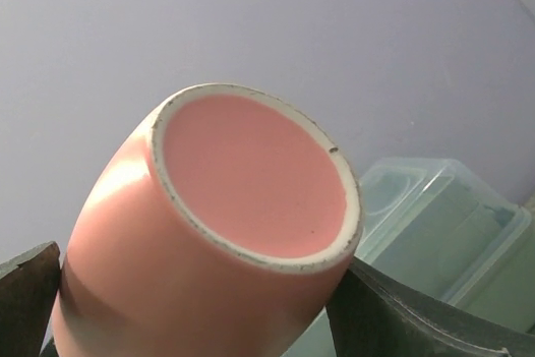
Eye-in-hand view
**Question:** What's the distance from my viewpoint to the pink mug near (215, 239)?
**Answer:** About 0.091 metres

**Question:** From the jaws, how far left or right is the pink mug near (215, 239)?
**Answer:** Right 0.008 metres

